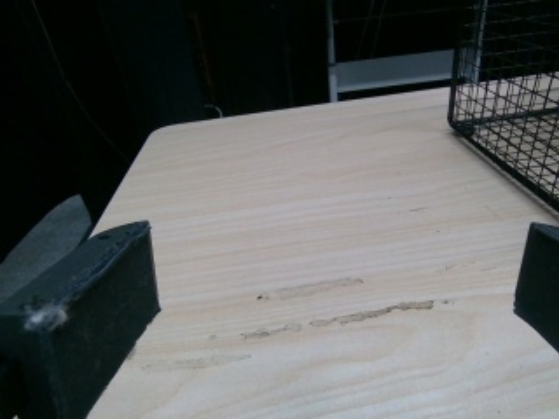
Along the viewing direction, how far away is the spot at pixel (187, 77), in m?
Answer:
around 1.37 meters
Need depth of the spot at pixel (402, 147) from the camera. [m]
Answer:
around 0.35 meters
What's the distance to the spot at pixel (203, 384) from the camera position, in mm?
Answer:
around 169 millimeters
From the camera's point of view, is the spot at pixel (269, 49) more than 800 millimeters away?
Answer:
yep
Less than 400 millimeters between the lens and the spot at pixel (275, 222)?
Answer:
yep
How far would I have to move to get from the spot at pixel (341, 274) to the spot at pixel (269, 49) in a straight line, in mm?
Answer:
around 1712 millimeters
